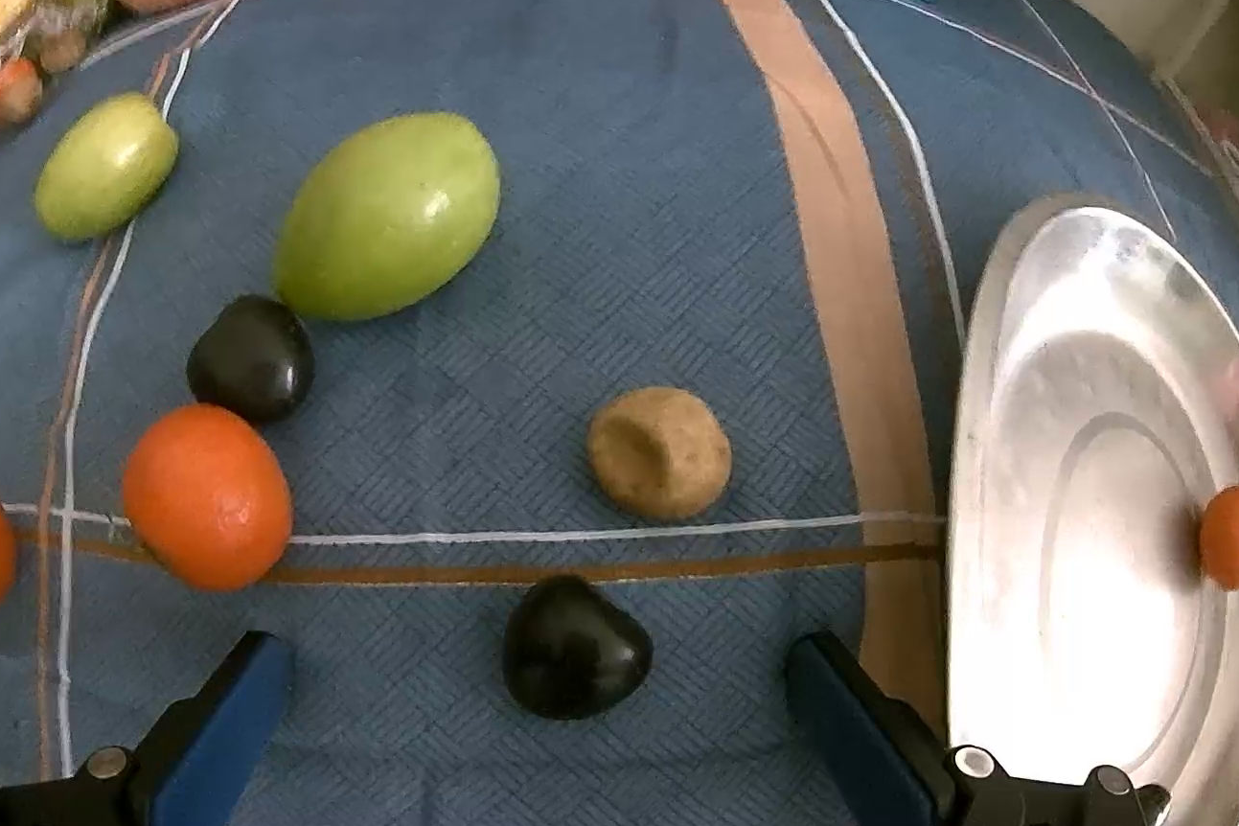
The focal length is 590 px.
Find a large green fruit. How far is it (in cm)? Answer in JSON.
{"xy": [401, 201], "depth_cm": 10.2}
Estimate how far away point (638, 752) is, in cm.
10.6
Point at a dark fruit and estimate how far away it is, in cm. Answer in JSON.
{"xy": [577, 655], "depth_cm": 9.6}
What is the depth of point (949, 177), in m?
0.129
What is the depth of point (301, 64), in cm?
14.9
